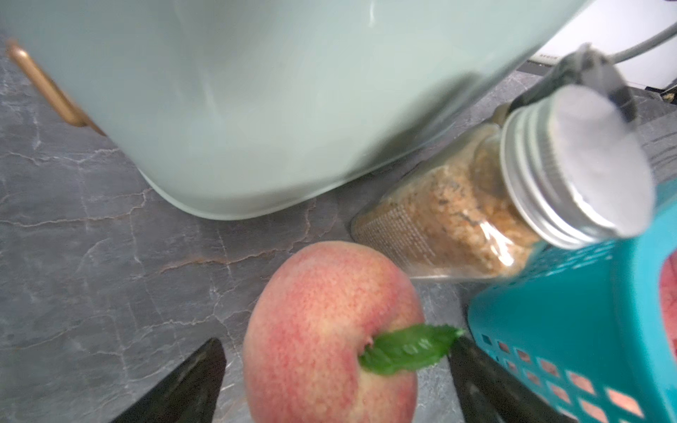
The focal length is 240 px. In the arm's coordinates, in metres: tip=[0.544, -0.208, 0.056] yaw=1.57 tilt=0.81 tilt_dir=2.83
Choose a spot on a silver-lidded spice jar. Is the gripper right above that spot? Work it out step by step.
Silver-lidded spice jar: pixel (551, 179)
Spot straight below the gripper: (336, 347)
Error right in the picture: about 0.035 m
Error up in the picture: about 0.045 m
Picture right, in the arm's axes = (cos(yaw), sin(yaw)) = (cos(1.57), sin(1.57)) = (0.001, 1.000)
Picture up, in the arm's axes = (-sin(yaw), cos(yaw)) = (-1.000, 0.001)
Move = error right * picture right + error up * picture up = 0.035 * (0.001, 1.000) + 0.045 * (-1.000, 0.001) = (-0.045, 0.035) m
Target = tip + move = (0.544, -0.208) + (-0.045, 0.035) = (0.499, -0.173) m
Distance to move = sqrt((-0.045)^2 + 0.035^2) = 0.057 m
Lined up (within 0.02 m)? 0.057 >= 0.02, so no
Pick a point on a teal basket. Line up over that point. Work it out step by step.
Teal basket: pixel (569, 326)
Spot straight below the gripper: (336, 347)
Error right in the picture: about 0.093 m
Error up in the picture: about 0.007 m
Picture right, in the arm's axes = (cos(yaw), sin(yaw)) = (cos(1.57), sin(1.57)) = (0.001, 1.000)
Picture up, in the arm's axes = (-sin(yaw), cos(yaw)) = (-1.000, 0.001)
Move = error right * picture right + error up * picture up = 0.093 * (0.001, 1.000) + 0.007 * (-1.000, 0.001) = (-0.007, 0.093) m
Target = tip + move = (0.544, -0.208) + (-0.007, 0.093) = (0.537, -0.115) m
Distance to move = sqrt((-0.007)^2 + 0.093^2) = 0.093 m
Already lined up (within 0.02 m)? 0.093 >= 0.02, so no
